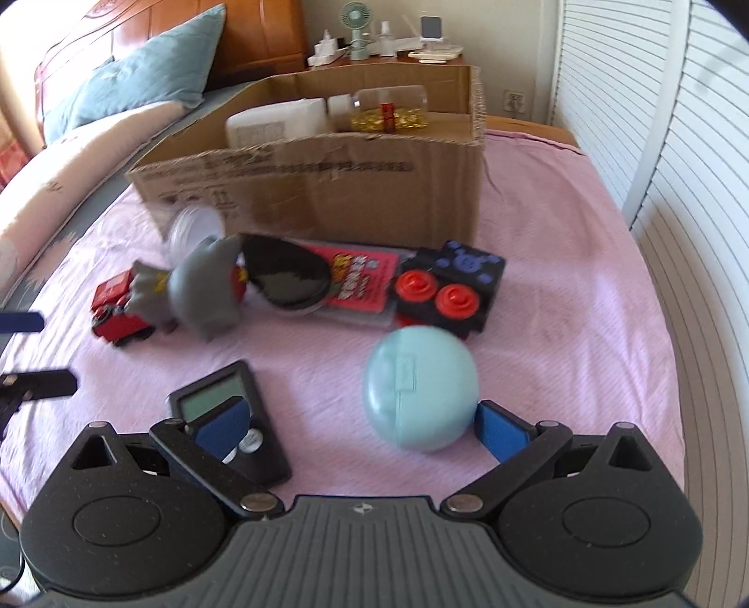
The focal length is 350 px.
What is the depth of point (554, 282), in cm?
19.3
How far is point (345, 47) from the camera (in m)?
0.835
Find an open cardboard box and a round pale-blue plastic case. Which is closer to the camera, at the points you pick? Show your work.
Open cardboard box: pixel (327, 186), depth ≈ 19.0 cm
Round pale-blue plastic case: pixel (421, 388), depth ≈ 13.7 cm
Depths: 13.7 < 19.0
Closer: round pale-blue plastic case
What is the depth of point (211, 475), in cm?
6.3
